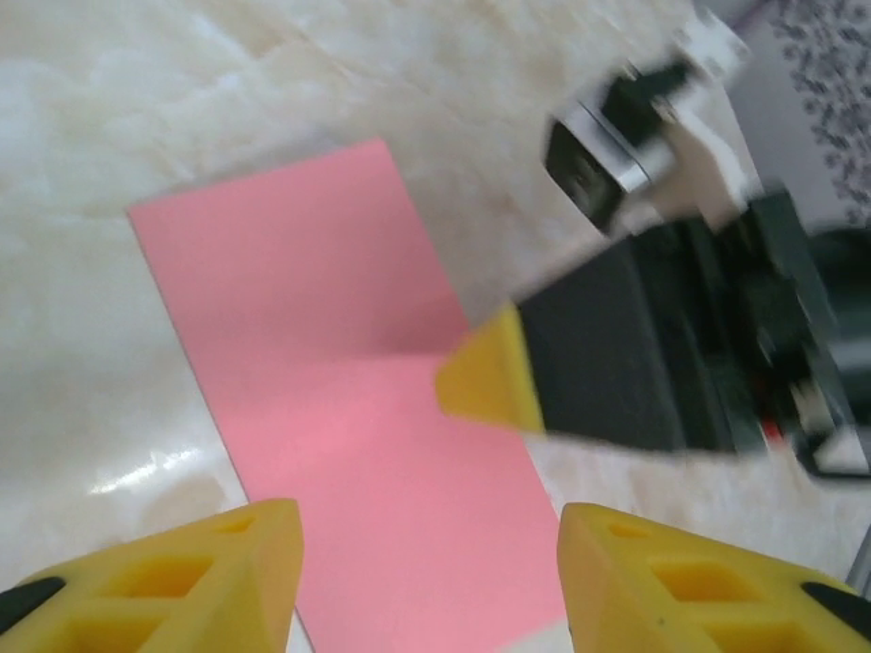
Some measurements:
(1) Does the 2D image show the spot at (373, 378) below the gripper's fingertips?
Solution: No
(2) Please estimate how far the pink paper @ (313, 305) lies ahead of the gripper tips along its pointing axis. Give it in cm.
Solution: 12.3 cm
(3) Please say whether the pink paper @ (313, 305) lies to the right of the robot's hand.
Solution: No
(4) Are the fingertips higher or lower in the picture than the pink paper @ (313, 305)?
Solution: Lower
